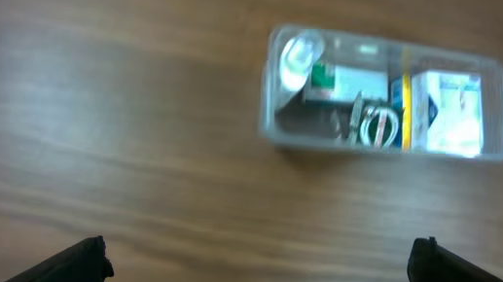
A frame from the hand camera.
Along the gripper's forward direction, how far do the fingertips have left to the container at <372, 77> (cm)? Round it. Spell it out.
Thirty-six centimetres
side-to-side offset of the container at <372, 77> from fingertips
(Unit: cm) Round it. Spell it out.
Right by sixteen centimetres
